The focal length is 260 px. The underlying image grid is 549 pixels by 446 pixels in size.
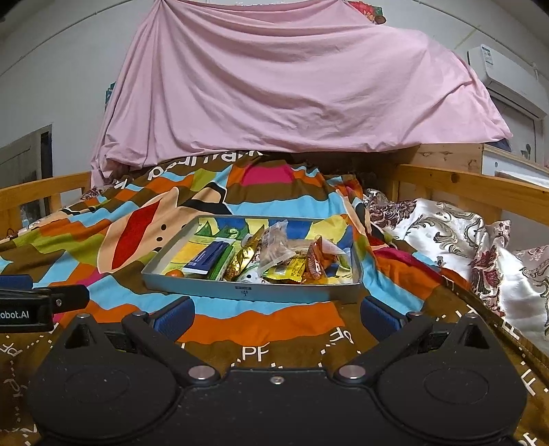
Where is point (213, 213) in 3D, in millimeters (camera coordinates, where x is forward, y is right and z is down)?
(617, -157, -56)

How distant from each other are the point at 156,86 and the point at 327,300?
42.65 inches

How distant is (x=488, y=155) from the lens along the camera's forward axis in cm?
39.1

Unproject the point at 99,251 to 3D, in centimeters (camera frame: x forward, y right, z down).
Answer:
(42.4, -35.7, 3.1)

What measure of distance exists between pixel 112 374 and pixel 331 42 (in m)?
0.935

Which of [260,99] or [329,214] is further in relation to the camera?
[260,99]

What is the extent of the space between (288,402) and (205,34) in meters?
1.173

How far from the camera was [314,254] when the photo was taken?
39.1cm

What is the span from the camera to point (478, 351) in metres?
0.052

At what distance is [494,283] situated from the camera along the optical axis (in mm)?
209

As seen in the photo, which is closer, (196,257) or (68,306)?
(68,306)

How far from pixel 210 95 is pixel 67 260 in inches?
29.29

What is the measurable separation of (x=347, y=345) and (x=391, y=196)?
0.679 meters

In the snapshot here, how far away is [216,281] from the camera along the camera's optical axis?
36.2cm

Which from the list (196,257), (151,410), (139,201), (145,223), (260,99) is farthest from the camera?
(260,99)

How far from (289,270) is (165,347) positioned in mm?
319

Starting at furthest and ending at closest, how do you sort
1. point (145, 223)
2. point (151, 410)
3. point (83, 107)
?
point (83, 107), point (145, 223), point (151, 410)

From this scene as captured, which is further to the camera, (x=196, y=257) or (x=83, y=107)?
(x=83, y=107)

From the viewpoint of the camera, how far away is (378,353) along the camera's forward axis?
0.064 m

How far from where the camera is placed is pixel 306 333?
0.272 m

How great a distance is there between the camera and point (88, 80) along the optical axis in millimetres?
930

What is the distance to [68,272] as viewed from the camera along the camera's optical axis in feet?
1.117

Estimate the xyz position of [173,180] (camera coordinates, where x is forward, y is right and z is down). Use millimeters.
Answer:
(670, -294, -156)
